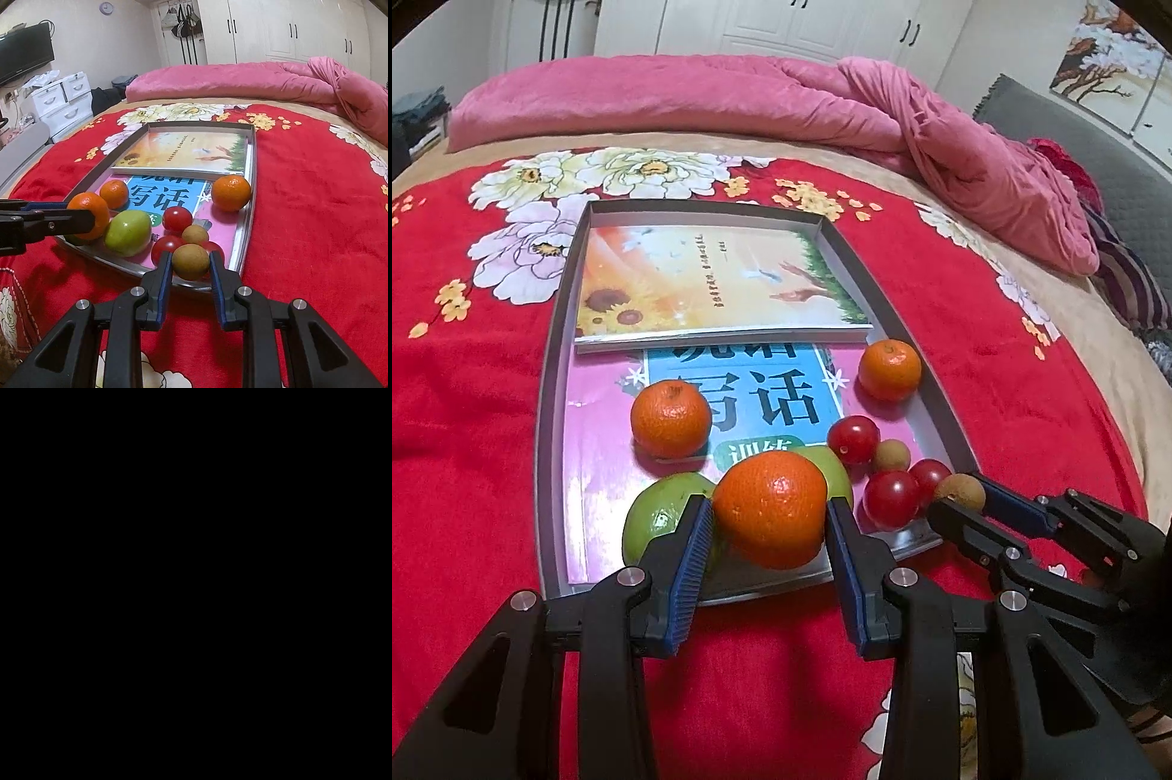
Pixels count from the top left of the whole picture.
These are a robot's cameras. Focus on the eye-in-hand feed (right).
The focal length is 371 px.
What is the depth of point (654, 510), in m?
0.127
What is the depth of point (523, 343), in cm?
19.0
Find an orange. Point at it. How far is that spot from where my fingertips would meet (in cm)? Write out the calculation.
Where the fingertips would meet: pixel (771, 507), depth ≈ 13.1 cm
Orange: pixel (770, 510), depth ≈ 10.7 cm
Forward = object depth - fingertip depth = 10.7 - 13.1 = -2.4 cm
Right of the fingertips ≈ 0.0 cm
Down from the fingertips ≈ -0.5 cm
Distance = sqrt(forward^2 + right^2 + down^2) = sqrt((-2.4)^2 + 0.0^2 + (-0.5)^2) = 2.5 cm
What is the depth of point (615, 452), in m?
0.175
